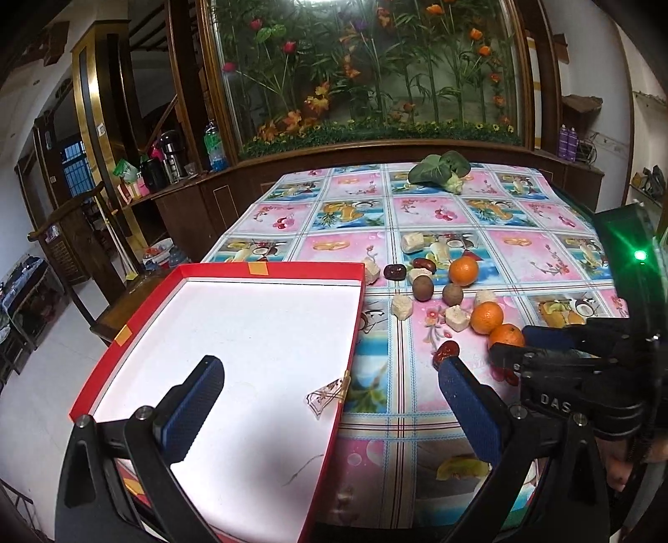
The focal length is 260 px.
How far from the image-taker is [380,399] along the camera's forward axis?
181 mm

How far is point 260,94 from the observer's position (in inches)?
45.54

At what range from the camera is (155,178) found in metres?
1.310

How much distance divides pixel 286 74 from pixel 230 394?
153.2 cm

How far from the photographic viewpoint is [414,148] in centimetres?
117.9

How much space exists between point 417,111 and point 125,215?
2.233m

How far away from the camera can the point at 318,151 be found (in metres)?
1.245

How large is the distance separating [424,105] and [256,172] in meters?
1.047

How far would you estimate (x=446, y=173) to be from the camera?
1.544 ft

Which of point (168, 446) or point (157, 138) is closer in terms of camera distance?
point (168, 446)

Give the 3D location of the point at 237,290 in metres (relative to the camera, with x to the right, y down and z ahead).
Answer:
(-0.115, 0.010, 0.300)

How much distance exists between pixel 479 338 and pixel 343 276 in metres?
0.152

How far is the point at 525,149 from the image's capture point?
1028 mm

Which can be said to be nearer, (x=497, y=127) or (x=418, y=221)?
(x=418, y=221)

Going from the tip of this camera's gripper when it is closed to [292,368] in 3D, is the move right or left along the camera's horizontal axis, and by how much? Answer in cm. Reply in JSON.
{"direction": "left", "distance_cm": 3.2}

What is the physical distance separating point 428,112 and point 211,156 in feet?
4.236

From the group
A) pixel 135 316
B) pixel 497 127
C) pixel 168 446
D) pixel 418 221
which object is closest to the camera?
pixel 168 446

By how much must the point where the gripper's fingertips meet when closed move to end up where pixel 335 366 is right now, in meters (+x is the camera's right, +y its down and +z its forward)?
(0.003, 0.033, 0.070)

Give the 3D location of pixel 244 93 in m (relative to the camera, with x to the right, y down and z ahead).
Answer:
(-0.517, -1.114, 1.155)

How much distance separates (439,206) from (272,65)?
1.333 m

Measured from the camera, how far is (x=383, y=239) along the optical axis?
0.369 metres

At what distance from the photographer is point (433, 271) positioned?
0.288 m

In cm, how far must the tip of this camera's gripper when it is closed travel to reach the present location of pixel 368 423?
8.1

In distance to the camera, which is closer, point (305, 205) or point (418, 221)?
point (418, 221)

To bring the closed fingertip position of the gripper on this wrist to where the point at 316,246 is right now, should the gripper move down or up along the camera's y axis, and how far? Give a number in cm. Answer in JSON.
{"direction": "up", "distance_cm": 8.8}

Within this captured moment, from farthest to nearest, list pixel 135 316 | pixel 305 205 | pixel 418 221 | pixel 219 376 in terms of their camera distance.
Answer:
pixel 305 205 > pixel 418 221 > pixel 135 316 > pixel 219 376

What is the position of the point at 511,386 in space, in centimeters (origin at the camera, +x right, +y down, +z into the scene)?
(14.7, 8.6, 16.1)
